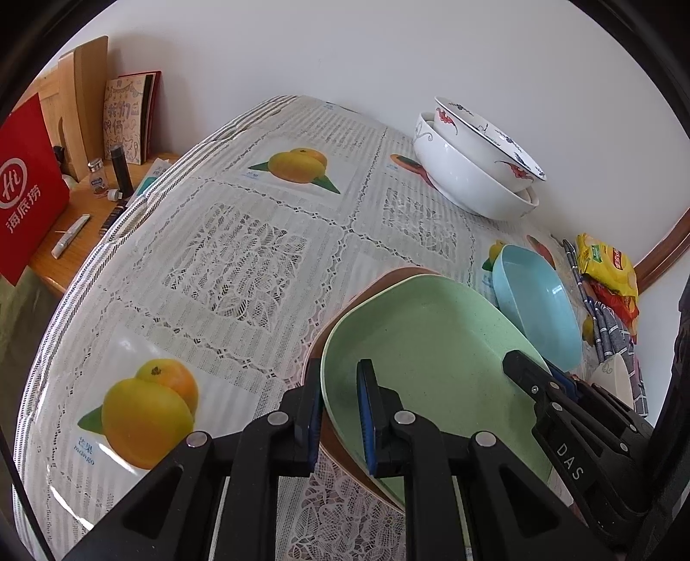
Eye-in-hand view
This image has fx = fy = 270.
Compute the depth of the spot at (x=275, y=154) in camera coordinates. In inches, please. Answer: 9.2 inches
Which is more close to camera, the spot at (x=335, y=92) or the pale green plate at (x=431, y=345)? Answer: the pale green plate at (x=431, y=345)
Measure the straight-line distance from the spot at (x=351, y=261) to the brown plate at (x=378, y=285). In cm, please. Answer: 3.9 centimetres
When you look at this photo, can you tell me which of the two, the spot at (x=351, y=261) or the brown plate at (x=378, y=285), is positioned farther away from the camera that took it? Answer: the spot at (x=351, y=261)
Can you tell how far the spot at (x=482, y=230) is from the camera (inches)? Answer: 11.0 inches
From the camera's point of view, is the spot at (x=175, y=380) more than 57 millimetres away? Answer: yep
